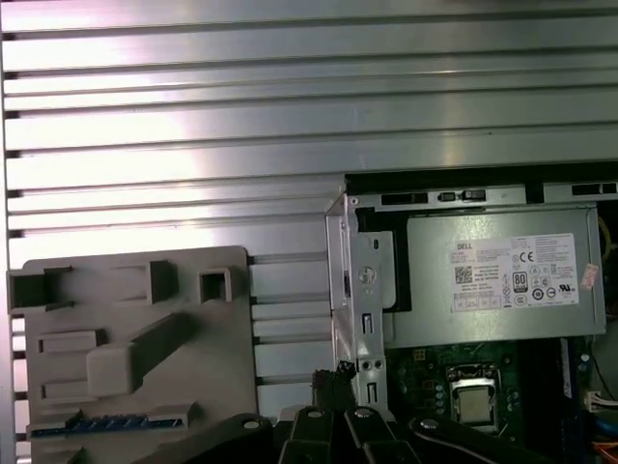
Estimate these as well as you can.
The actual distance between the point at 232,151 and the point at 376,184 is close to 0.211 metres.
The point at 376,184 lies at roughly 0.214 metres from the camera.
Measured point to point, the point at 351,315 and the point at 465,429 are 0.113 metres apart.
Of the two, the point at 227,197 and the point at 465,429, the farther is the point at 227,197.
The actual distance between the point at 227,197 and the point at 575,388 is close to 0.368 metres.
